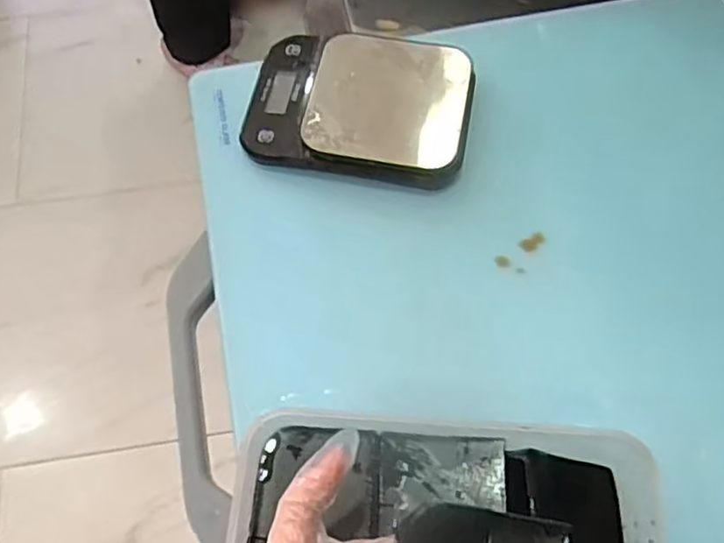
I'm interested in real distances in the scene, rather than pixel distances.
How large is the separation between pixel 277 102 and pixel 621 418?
38.6cm

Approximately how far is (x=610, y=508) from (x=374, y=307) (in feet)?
0.731

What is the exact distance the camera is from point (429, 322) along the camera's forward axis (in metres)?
0.543

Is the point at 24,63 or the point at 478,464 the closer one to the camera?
the point at 478,464

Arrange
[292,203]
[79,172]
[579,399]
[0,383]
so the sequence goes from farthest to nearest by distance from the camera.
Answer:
[79,172] > [0,383] > [292,203] > [579,399]

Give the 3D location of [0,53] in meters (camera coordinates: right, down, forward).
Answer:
(-0.907, -0.546, 1.720)

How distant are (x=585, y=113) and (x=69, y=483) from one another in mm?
1086

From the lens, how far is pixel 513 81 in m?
0.628

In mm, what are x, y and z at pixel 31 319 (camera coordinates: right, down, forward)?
(-669, 96, 1385)

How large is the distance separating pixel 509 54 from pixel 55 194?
123.0cm

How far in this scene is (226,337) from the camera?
1.739 ft

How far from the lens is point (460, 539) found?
295mm

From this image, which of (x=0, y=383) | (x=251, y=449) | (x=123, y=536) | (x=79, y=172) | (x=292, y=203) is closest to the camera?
(x=251, y=449)

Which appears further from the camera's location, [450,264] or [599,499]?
[450,264]

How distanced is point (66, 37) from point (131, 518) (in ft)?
3.974

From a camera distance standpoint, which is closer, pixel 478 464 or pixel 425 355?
pixel 478 464

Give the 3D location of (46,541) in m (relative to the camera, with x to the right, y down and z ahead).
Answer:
(-0.548, 0.470, 1.192)

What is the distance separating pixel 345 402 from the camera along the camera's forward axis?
1.705 ft

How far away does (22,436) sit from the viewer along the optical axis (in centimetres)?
128.6

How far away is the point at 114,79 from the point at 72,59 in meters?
0.122

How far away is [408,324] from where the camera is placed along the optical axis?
1.780 feet

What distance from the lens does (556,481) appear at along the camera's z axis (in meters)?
0.443

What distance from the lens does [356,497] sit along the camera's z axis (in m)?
0.419
